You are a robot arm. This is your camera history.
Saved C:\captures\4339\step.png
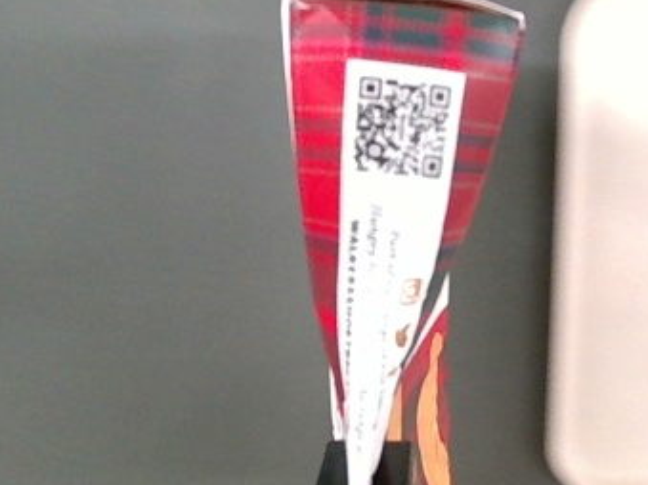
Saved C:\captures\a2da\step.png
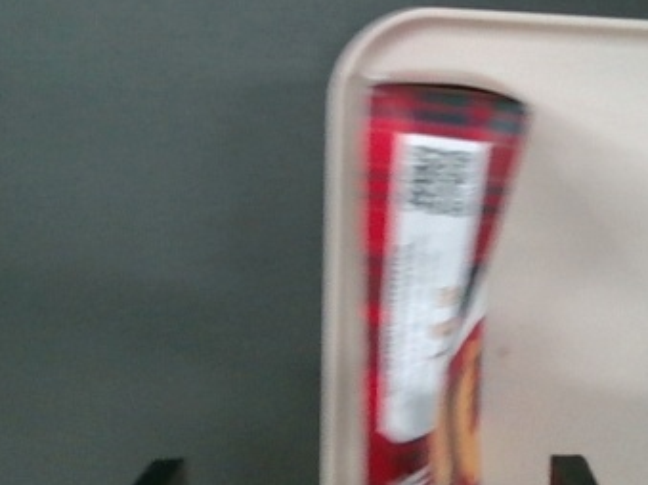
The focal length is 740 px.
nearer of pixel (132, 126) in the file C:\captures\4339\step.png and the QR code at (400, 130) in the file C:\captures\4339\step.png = The QR code at (400, 130) in the file C:\captures\4339\step.png
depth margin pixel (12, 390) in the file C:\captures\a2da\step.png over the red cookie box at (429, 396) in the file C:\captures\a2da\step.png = 5 inches
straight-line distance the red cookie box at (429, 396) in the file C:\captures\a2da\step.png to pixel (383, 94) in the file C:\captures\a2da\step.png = 3 inches
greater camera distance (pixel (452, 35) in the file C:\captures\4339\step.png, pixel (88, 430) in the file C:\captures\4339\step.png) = Pixel (88, 430) in the file C:\captures\4339\step.png
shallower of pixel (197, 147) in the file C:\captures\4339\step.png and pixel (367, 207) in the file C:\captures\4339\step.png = Pixel (367, 207) in the file C:\captures\4339\step.png
